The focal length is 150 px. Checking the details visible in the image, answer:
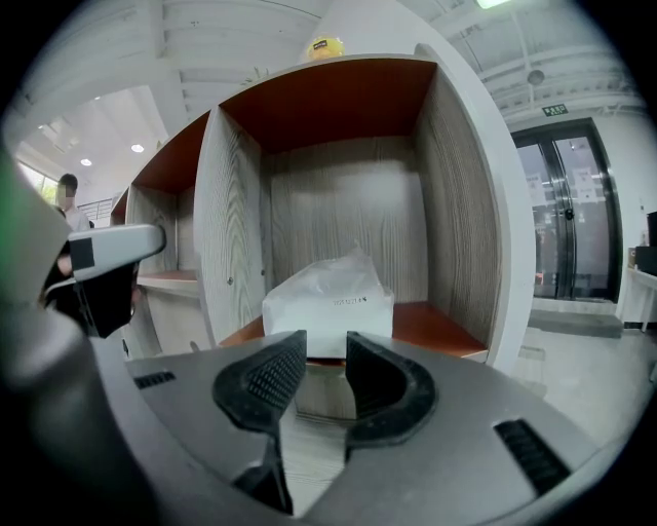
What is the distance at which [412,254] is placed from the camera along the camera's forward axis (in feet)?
0.70

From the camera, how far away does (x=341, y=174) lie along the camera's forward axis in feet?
0.74

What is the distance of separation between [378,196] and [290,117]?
16.8 centimetres

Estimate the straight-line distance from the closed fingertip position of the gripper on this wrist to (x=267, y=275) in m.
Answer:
0.16

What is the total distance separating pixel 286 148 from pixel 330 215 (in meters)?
0.14

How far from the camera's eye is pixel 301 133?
0.20m

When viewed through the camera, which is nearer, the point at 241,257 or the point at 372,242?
the point at 241,257

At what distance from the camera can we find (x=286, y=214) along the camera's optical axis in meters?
0.24

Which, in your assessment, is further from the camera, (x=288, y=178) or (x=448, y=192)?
(x=288, y=178)

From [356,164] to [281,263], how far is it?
19.9 centimetres

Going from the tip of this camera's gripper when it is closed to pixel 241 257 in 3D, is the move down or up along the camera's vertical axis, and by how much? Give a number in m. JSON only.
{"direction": "up", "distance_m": 0.054}

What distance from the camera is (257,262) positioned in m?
0.21

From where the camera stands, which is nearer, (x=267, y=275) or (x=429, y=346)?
(x=429, y=346)

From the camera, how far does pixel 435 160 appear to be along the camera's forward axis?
14.9cm

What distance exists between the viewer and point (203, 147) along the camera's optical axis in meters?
0.12

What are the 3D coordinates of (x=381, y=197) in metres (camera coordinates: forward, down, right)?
(0.218, -0.091, 0.080)

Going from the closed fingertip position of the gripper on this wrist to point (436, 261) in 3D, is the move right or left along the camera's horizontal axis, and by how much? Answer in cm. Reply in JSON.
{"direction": "right", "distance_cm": 15.2}

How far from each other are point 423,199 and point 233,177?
0.27 m

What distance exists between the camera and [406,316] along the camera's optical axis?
17.3cm

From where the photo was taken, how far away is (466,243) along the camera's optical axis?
0.12m

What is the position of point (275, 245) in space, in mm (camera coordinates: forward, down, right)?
(250, -22, -87)

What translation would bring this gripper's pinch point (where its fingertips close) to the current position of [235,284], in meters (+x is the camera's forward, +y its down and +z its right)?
(0.059, -0.023, -0.101)

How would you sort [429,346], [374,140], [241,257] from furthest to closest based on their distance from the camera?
1. [374,140]
2. [241,257]
3. [429,346]

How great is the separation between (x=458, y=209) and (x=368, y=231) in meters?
0.12

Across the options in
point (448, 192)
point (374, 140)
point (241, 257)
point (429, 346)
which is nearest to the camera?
point (429, 346)

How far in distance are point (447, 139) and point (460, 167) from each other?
0.04 meters

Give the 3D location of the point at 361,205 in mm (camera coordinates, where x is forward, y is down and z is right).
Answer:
(224, -79, 51)
